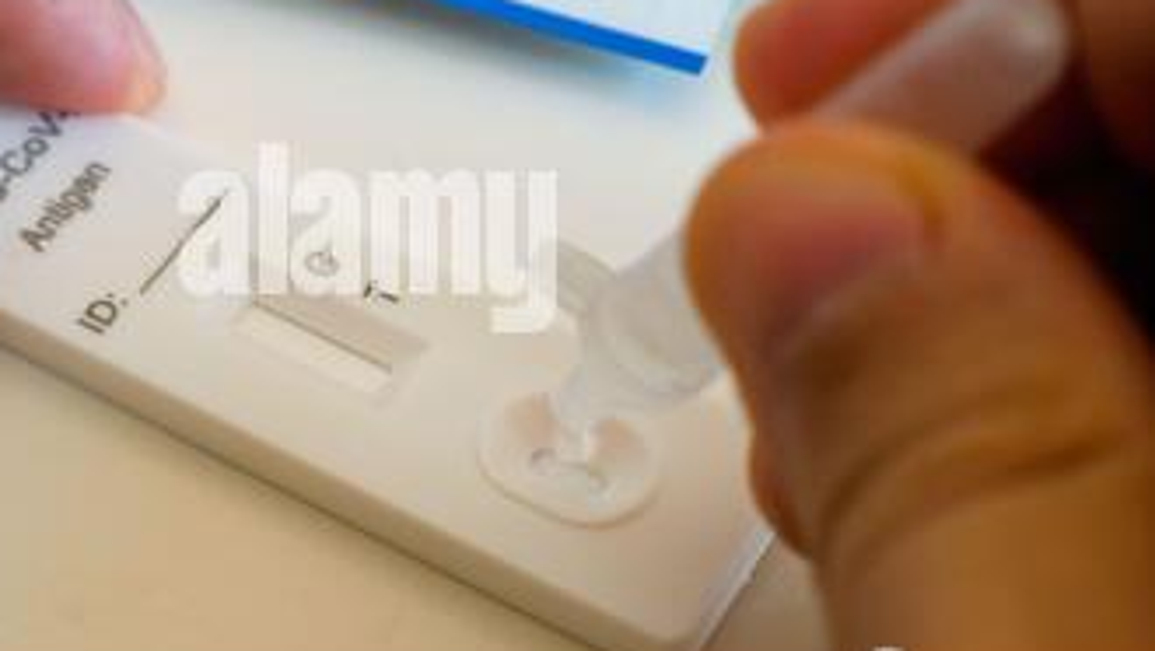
the round sample port @ column 561, row 477 depth from viewpoint	0.173 m
the white plastic test device @ column 362, row 386 depth from viewpoint	0.178 m
point column 106, row 134 or the dropper bottle @ column 659, row 309 in front	the dropper bottle @ column 659, row 309
point column 92, row 607 camera range	0.169 m
point column 250, row 432 depth estimate	0.174 m
